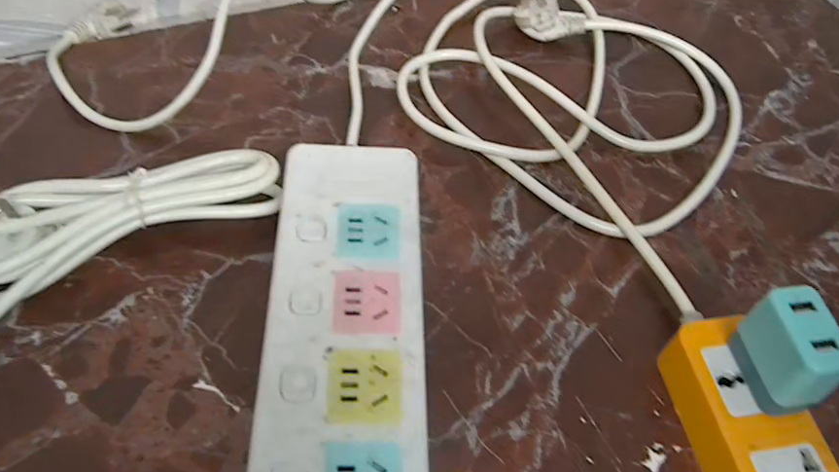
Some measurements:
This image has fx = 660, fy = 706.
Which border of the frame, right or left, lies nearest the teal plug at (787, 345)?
right
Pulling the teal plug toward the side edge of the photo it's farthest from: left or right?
left
